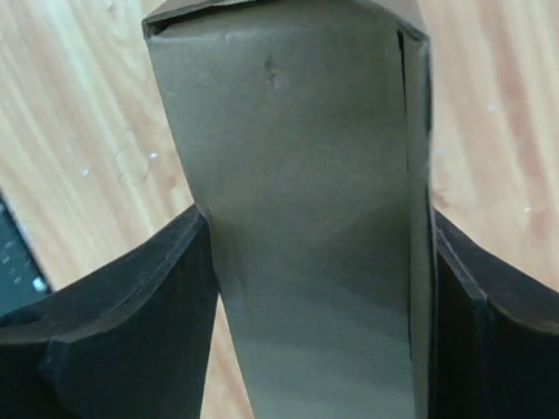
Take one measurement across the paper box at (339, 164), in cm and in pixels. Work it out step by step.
Real span ~ 5.0 cm
Edge pixels: (183, 167), (426, 163)
Span in the image = sqrt((426 - 183)**2 + (167 - 163)**2) = 243 px
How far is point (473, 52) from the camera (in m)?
0.304
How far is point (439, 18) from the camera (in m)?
0.295
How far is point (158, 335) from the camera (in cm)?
9.2
